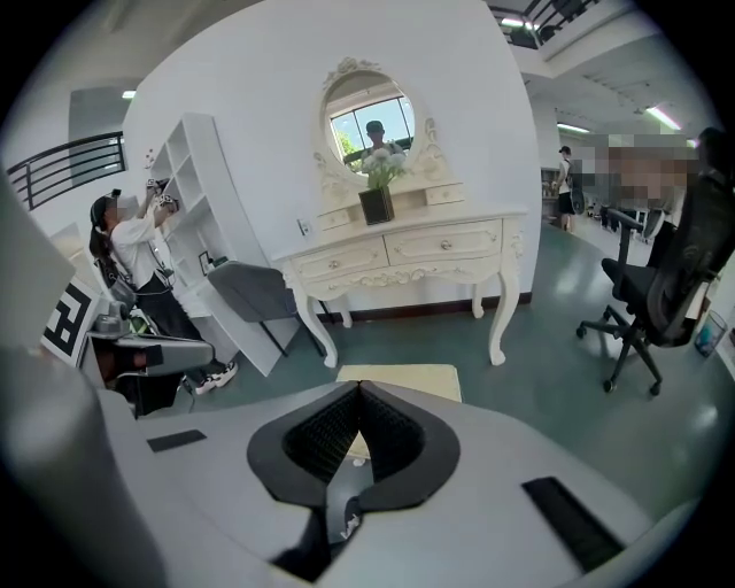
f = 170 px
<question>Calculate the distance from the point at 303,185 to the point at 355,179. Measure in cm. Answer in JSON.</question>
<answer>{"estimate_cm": 32.3}</answer>
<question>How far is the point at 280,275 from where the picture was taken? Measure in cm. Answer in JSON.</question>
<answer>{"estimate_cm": 80.3}</answer>
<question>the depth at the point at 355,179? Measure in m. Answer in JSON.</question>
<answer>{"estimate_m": 0.809}</answer>
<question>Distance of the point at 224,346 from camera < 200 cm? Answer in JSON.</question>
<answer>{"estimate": true}</answer>
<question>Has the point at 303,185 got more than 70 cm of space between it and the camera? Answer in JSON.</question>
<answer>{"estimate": true}</answer>
